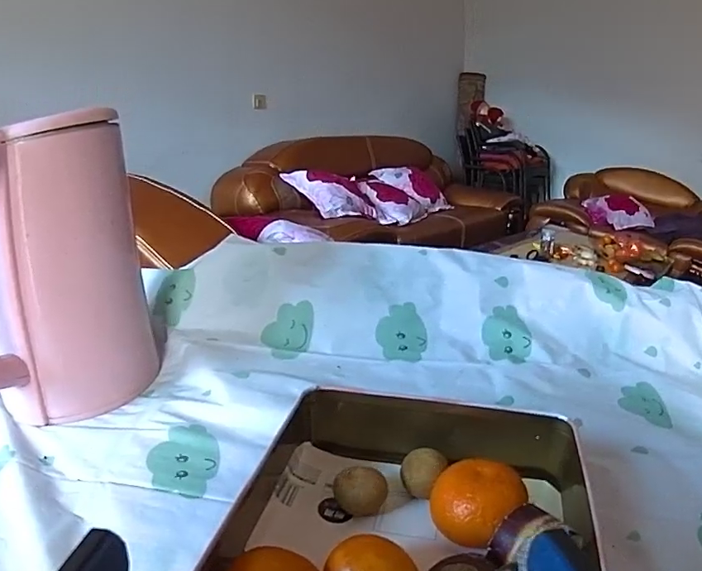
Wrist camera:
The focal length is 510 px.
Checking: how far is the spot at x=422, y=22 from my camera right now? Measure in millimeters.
about 3931 millimeters
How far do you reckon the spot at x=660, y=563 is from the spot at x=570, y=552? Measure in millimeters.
about 175 millimeters
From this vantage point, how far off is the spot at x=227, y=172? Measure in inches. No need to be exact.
about 108 inches
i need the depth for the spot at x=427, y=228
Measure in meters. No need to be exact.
about 2.75 meters
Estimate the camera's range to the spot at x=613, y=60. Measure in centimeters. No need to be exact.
about 366 centimeters
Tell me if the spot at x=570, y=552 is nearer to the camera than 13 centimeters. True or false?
true
